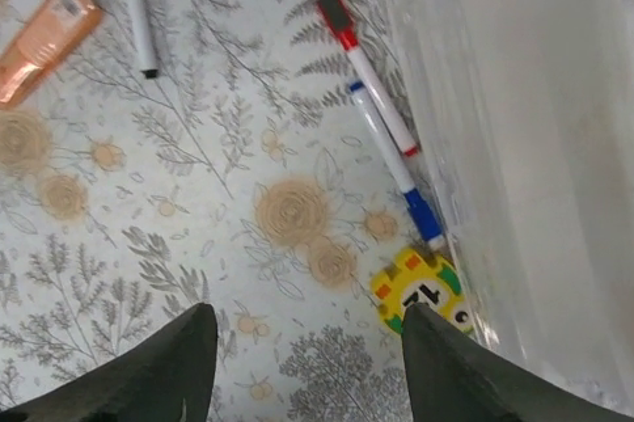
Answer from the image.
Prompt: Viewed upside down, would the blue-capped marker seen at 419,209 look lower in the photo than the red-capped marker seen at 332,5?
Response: no

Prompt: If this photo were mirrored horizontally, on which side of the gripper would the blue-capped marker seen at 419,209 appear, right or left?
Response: left

